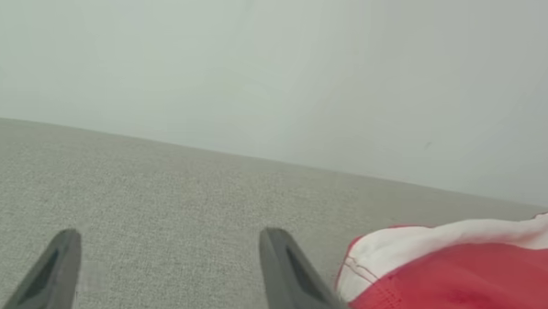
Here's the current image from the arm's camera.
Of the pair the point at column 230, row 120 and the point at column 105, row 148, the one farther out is the point at column 230, row 120.
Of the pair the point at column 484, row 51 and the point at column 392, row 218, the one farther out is the point at column 484, row 51.
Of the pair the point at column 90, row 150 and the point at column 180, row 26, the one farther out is the point at column 180, row 26.
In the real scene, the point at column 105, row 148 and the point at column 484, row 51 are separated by 0.472 metres, point to point.
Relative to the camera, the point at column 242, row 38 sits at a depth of 0.577 metres.
